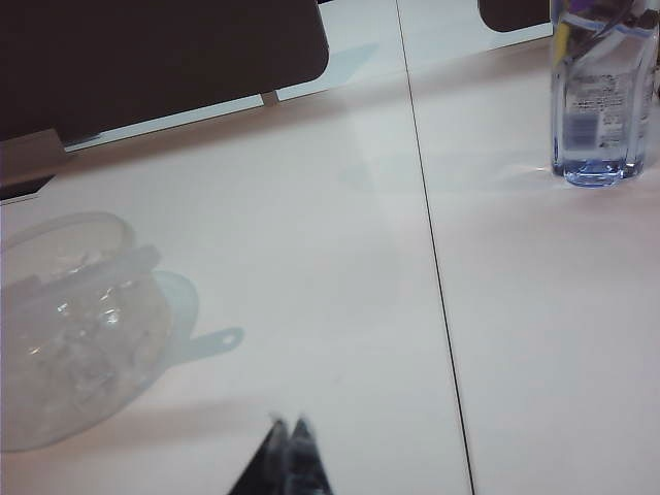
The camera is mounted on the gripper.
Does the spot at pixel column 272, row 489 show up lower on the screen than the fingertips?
yes
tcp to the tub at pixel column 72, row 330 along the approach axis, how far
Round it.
approximately 6in
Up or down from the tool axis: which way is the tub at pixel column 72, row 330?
down
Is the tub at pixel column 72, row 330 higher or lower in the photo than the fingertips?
higher
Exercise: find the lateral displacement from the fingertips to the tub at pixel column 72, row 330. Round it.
left: 6in
